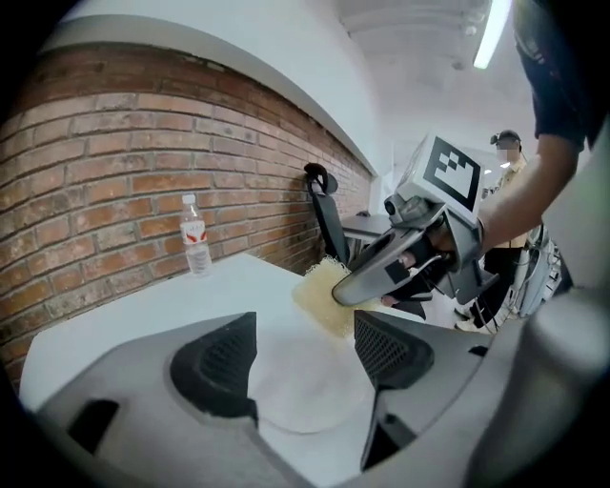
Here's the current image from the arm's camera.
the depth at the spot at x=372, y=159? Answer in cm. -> about 156.4 cm
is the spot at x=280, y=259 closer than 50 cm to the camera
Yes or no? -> no
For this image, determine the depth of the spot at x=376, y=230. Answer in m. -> about 1.010 m
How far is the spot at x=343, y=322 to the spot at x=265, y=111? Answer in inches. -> about 29.2 in
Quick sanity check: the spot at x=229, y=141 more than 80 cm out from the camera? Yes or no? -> no
